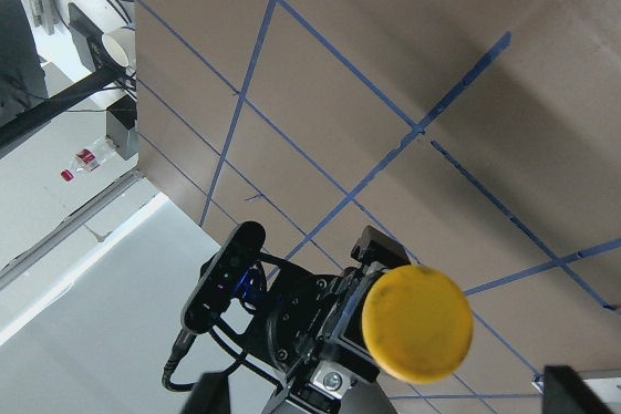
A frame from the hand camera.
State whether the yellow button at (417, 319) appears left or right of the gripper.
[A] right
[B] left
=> A
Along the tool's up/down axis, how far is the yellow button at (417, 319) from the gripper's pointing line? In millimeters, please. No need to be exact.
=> Up by 12 millimetres
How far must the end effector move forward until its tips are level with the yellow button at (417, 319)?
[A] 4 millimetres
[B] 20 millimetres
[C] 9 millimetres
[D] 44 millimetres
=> B
